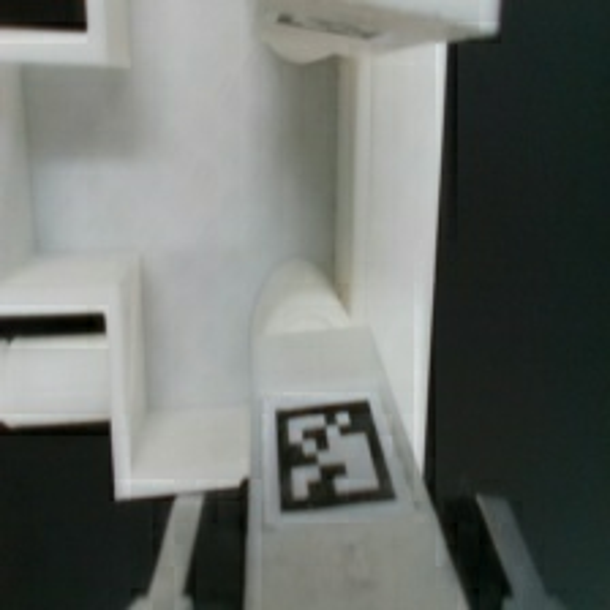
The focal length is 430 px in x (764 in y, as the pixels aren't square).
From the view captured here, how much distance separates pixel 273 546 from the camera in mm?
65

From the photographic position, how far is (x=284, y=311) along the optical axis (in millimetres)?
126

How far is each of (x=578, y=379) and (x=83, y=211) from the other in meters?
0.188

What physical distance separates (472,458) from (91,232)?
0.148 metres

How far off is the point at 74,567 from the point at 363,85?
135mm

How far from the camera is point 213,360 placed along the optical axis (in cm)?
15.1

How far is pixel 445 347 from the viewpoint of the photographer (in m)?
0.164

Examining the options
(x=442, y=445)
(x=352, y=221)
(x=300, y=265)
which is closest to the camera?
(x=352, y=221)

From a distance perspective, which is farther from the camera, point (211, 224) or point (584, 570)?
point (584, 570)

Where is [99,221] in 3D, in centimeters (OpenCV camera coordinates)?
(-6.7, -1.4, 13.8)

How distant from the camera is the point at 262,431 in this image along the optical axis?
0.261 feet

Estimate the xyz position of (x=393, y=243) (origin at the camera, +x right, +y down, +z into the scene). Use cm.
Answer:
(2.5, -0.9, 12.7)

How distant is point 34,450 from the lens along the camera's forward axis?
0.145m

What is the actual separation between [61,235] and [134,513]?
0.059m

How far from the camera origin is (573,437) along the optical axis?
17.9 cm

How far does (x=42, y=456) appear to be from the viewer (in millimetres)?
146

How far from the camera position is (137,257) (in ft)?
0.461

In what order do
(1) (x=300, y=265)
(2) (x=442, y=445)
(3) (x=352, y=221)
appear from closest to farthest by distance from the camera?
(3) (x=352, y=221) < (1) (x=300, y=265) < (2) (x=442, y=445)

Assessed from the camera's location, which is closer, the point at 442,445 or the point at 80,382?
the point at 80,382

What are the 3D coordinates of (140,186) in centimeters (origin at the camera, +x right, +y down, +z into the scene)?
(-5.4, -2.1, 13.9)

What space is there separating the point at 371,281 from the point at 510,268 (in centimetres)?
6.8

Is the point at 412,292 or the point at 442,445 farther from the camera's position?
the point at 442,445

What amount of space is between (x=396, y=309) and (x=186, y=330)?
0.071 m
